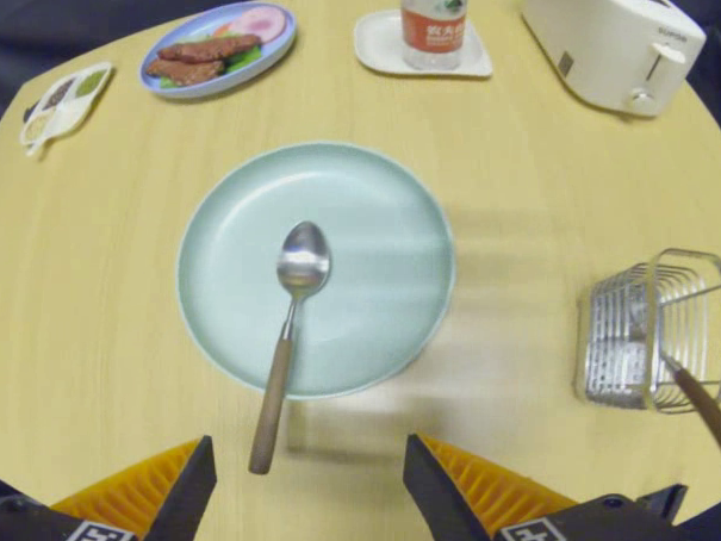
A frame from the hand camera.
| width of the pale green plate in scene (metres) | 0.203 |
| which nearer the pale green plate vs the small sauce dish | pale green plate |
| camera depth of the spoon (metres) | 0.252 |
